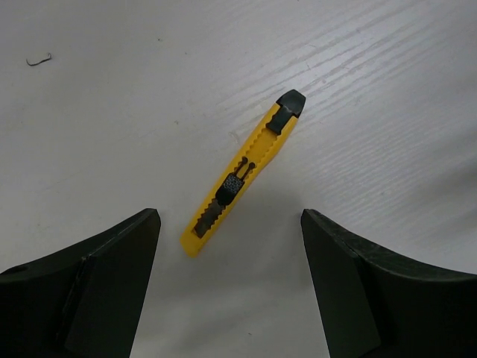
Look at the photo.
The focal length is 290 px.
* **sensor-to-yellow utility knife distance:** 15 cm
